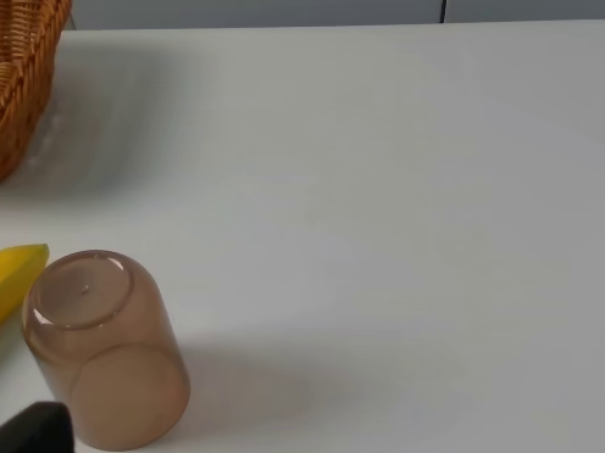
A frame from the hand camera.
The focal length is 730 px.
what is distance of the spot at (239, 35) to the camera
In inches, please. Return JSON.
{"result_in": 25.8}
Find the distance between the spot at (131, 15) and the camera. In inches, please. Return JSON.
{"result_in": 30.6}
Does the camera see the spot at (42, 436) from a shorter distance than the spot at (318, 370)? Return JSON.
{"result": true}
